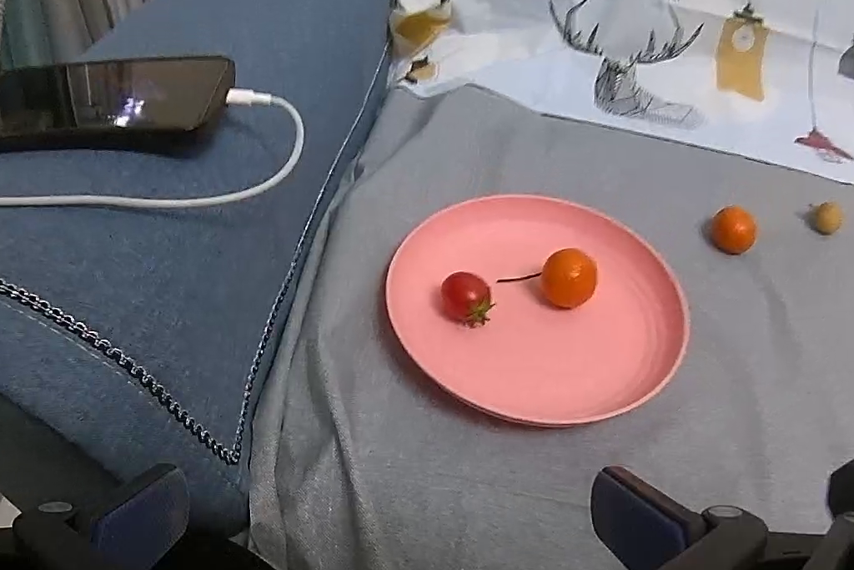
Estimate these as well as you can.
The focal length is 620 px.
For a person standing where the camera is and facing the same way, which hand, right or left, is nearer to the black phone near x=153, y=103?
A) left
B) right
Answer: A
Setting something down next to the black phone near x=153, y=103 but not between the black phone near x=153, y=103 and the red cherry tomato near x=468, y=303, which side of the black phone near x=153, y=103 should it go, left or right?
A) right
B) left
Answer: B
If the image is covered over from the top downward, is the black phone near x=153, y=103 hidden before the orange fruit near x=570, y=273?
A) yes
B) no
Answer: A
